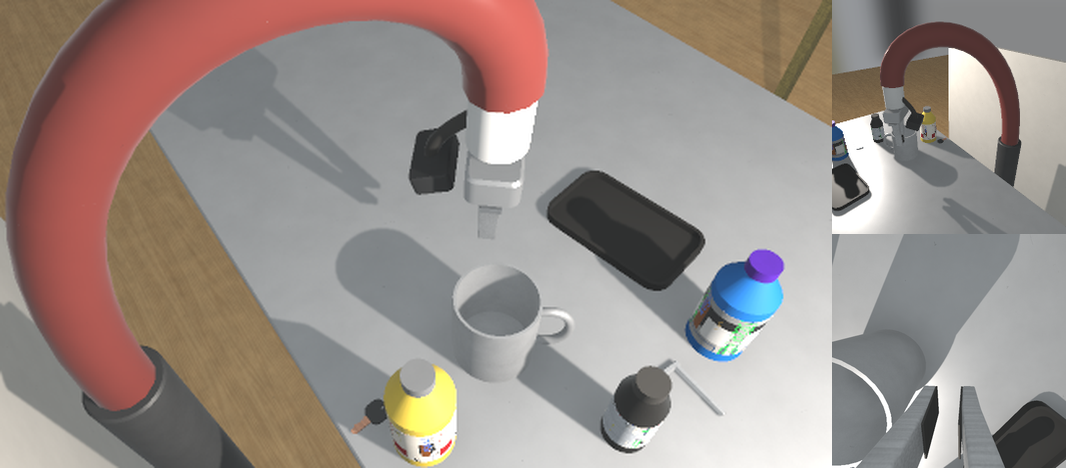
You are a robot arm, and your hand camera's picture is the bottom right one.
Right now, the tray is 21cm from the gripper tips.
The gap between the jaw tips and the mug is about 14cm.
